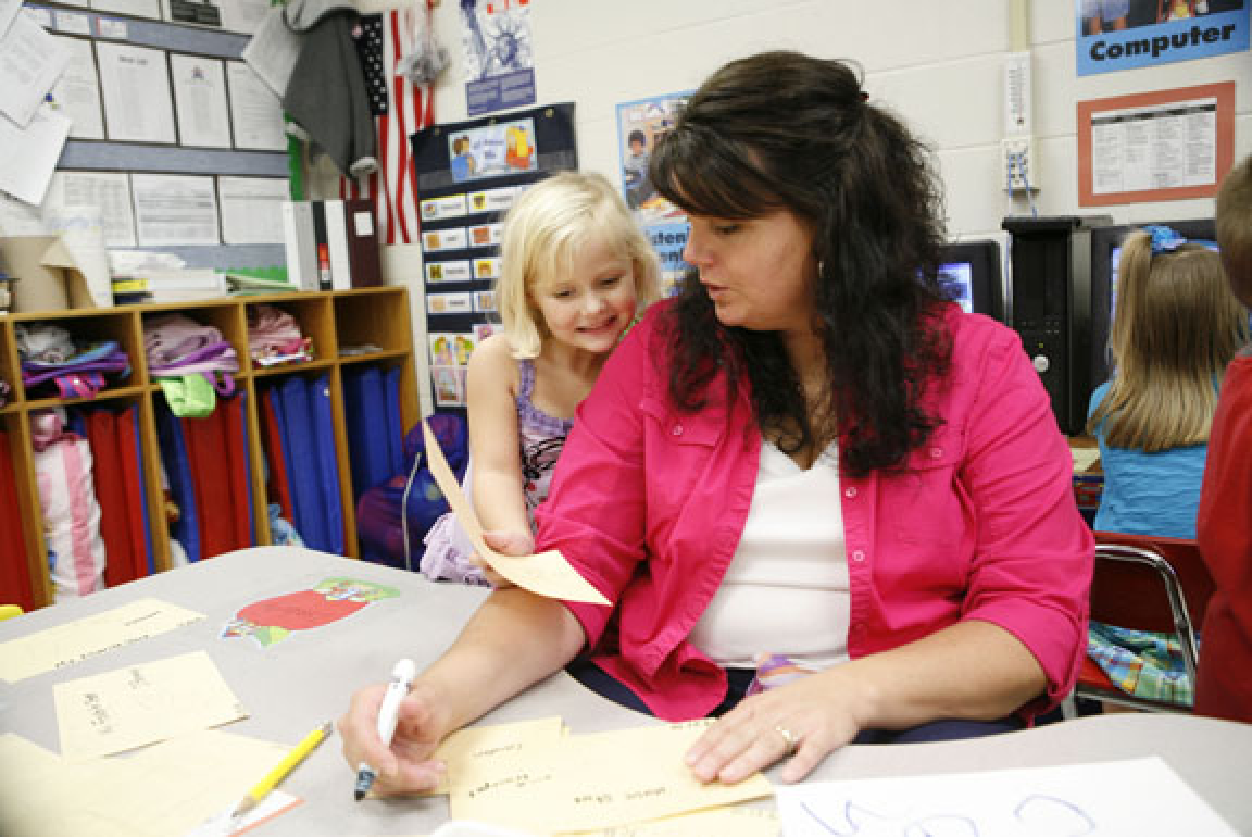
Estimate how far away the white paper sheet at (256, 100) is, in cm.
377.3
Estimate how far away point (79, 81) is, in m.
3.221
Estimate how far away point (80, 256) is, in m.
3.006
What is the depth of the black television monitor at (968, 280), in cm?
231.2
